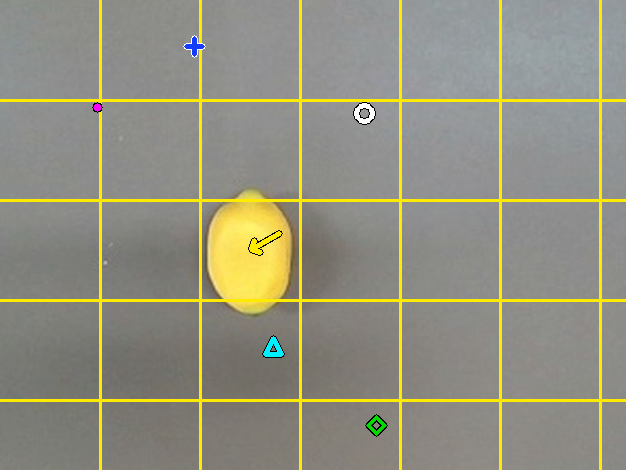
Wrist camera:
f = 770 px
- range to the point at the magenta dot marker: 60.1 cm
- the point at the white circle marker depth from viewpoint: 58.0 cm
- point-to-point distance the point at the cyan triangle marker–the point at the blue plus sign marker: 24.0 cm
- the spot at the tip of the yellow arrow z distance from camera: 54.6 cm
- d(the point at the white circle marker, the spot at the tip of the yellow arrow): 13.6 cm
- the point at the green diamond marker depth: 61.3 cm
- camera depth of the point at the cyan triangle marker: 61.3 cm
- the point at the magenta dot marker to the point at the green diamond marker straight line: 33.1 cm
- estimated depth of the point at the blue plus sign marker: 58.7 cm
